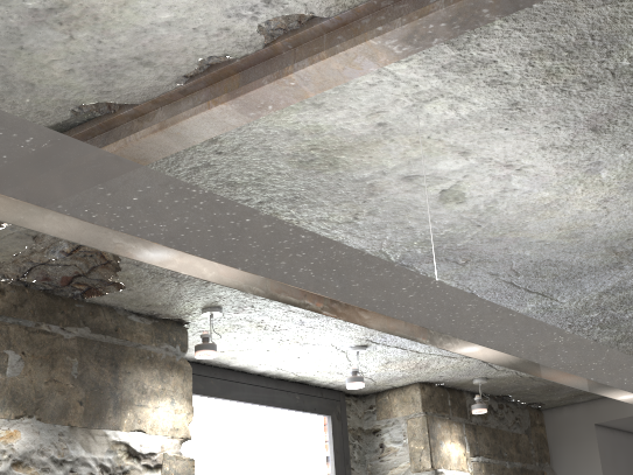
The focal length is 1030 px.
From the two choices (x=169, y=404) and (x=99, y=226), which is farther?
(x=169, y=404)

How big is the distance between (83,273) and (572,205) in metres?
1.48

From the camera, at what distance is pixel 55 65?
6.62 ft

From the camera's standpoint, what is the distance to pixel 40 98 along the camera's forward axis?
7.01 ft

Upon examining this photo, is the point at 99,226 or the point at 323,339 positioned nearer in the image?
the point at 99,226

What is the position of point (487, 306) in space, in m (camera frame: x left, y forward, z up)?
(-0.38, 2.27, -0.15)

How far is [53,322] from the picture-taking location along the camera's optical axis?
3.28 m

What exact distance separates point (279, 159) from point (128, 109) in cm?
42

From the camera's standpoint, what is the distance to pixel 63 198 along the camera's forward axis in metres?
1.36

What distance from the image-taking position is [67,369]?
3279 millimetres

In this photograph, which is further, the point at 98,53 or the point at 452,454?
the point at 452,454

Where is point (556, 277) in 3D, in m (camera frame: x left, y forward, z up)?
(-0.84, 3.56, -0.14)

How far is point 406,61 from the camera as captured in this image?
81.8 inches

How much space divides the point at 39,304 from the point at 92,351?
243mm

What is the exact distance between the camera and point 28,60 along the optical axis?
199cm

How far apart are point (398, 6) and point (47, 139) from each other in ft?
2.47

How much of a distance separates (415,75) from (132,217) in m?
0.88

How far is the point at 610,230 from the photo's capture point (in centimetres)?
314

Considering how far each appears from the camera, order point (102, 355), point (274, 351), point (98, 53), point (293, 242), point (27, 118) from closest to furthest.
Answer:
1. point (293, 242)
2. point (98, 53)
3. point (27, 118)
4. point (102, 355)
5. point (274, 351)

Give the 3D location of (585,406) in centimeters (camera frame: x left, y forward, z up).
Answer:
(-155, 588, -97)

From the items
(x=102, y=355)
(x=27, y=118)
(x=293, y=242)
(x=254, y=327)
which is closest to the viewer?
(x=293, y=242)

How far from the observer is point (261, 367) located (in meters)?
4.46

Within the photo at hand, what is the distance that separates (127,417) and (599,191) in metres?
1.67
